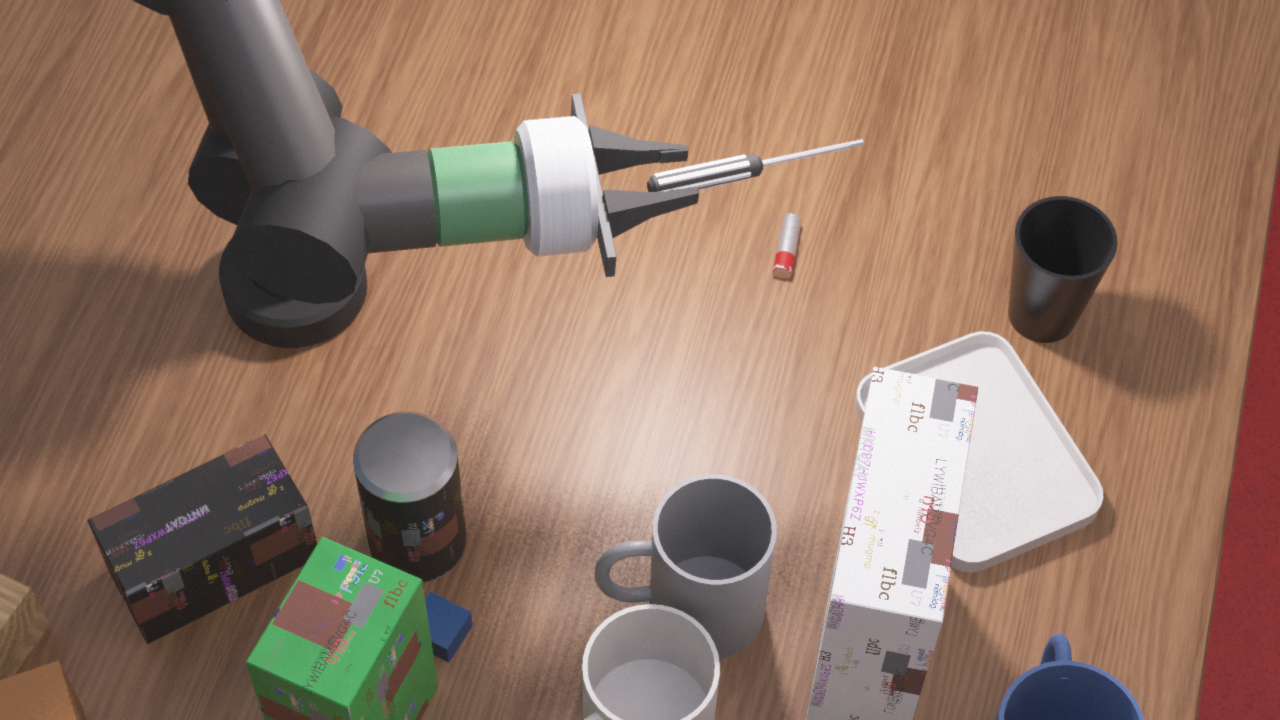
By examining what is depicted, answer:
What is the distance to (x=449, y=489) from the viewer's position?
4.538ft

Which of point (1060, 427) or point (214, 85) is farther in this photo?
point (1060, 427)

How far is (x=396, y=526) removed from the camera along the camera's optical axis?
1.393m

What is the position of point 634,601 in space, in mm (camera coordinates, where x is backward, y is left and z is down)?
(-1431, 4, 158)

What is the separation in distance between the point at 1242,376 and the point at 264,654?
0.732 meters

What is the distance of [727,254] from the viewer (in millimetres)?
1613

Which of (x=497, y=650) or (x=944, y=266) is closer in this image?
(x=497, y=650)

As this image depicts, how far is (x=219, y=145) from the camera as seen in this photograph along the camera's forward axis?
1.398 meters

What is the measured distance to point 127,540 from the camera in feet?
4.585

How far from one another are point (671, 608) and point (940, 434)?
0.214 meters

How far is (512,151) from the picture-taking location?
1.325 m

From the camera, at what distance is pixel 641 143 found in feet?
4.483

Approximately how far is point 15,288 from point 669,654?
55.7 cm

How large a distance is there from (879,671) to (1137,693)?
0.790 ft

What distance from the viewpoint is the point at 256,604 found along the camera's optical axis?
145.5 cm

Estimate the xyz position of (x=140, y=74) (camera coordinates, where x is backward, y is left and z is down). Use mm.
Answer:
(-1695, 388, -222)

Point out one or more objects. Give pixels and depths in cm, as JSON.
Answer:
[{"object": "box", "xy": [205, 538], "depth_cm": 139.9}, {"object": "mug", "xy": [1067, 690], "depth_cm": 134.6}]

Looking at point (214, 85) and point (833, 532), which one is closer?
point (214, 85)
